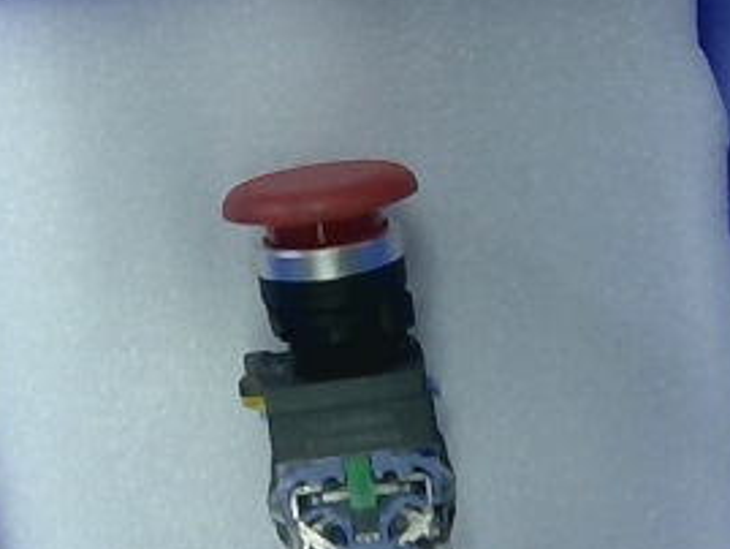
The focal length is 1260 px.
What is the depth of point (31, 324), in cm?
27.1
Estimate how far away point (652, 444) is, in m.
0.274
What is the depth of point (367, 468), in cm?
24.5
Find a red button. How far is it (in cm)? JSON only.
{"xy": [327, 205], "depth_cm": 23.3}
